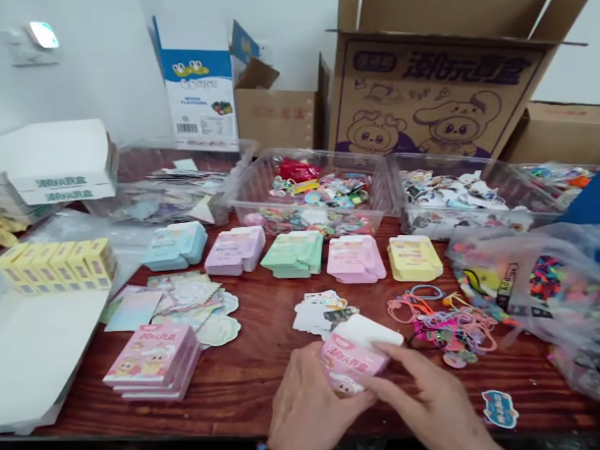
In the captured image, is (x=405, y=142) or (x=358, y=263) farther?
(x=405, y=142)

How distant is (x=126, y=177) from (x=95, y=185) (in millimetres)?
341

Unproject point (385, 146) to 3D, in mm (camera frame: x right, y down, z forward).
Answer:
(285, -336, 1074)

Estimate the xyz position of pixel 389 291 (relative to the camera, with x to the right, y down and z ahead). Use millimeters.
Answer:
(166, 163, 561)

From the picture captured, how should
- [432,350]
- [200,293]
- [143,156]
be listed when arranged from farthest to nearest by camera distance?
[143,156], [200,293], [432,350]

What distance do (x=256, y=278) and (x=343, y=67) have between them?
806 mm

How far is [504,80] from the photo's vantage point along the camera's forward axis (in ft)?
2.80

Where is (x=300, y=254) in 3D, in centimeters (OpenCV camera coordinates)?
(0.4, 7.6, 59.2)

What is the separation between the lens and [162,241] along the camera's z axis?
643 mm

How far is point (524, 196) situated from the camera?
0.79 m

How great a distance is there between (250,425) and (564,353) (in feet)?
1.47

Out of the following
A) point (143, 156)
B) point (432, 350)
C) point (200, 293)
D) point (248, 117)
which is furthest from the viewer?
point (248, 117)

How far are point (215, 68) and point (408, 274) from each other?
1030mm

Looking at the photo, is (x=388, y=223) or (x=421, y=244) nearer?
(x=421, y=244)

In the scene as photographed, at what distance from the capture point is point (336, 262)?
23.20 inches

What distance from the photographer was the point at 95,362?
1.427 feet

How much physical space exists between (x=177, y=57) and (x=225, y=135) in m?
0.31

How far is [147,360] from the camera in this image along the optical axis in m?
0.36

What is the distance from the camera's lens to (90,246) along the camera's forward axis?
545mm

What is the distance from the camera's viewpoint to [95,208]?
75.2 cm

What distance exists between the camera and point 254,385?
1.273 ft

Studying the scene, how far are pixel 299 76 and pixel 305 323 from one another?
130.3 cm
